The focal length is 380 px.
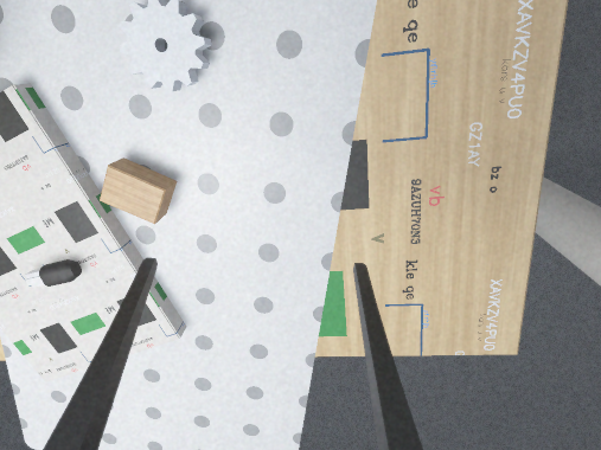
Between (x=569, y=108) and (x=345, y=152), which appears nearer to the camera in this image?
(x=345, y=152)

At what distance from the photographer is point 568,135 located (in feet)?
2.791

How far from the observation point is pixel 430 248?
0.275 metres

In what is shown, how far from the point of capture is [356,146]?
0.250m

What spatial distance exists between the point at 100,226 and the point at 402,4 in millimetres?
247

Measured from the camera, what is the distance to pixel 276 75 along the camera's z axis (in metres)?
0.235

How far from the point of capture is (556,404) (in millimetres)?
1151

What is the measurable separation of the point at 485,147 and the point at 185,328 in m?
0.265

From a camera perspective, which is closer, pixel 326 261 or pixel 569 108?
pixel 326 261

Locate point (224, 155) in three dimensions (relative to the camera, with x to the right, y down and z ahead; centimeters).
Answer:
(-5.3, -4.8, 25.8)

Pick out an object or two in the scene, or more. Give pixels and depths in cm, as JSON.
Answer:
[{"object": "book", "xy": [24, 220], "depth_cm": 27.2}, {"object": "gear", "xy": [153, 44], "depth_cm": 21.9}, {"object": "plug", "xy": [53, 274], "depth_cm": 27.2}, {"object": "block", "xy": [138, 190], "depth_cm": 24.9}]

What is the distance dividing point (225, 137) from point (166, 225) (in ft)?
0.276

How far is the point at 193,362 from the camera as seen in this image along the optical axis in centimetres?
33.5

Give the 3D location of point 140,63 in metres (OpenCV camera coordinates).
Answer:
(-0.098, -0.099, 0.224)

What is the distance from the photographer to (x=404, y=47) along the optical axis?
22.5cm

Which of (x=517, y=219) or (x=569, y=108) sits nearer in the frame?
(x=517, y=219)

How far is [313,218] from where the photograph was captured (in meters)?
0.272
